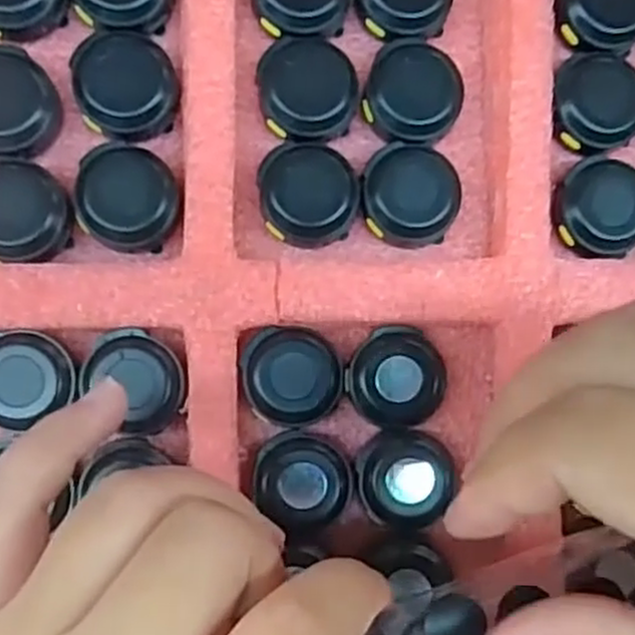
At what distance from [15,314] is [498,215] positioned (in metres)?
0.147

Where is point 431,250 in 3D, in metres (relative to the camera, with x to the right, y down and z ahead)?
(0.036, -0.021, 0.247)

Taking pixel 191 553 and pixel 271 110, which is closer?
pixel 191 553

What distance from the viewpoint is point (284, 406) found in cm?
22.8

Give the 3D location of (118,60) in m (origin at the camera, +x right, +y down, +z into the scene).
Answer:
(-0.057, -0.073, 0.236)

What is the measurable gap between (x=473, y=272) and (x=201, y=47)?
0.341ft

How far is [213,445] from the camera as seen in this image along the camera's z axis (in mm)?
225

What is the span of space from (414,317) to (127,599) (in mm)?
124

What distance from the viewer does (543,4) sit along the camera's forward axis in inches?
9.62

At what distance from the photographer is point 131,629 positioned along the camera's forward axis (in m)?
0.139

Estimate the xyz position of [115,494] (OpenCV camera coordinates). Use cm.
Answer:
(-4.1, 3.6, 15.6)

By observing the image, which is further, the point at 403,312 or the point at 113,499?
the point at 403,312

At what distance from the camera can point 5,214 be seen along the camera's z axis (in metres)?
0.229

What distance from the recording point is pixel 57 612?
0.145 m

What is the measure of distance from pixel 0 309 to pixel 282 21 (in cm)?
12.0

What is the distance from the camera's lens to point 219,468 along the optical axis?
8.78 inches

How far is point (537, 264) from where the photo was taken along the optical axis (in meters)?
0.236

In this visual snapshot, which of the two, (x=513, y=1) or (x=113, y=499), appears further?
(x=513, y=1)

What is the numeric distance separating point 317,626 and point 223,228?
127 mm

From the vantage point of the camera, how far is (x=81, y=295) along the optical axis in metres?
0.227

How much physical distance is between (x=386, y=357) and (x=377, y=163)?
59 millimetres
